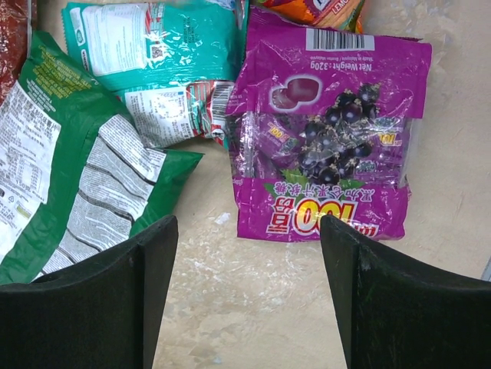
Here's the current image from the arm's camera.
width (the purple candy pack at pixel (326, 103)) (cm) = 14
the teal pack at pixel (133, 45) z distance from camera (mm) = 245
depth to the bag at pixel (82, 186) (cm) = 26
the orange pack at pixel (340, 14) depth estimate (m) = 0.24
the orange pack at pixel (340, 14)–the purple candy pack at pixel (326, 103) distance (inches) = 3
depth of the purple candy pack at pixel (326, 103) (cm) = 22
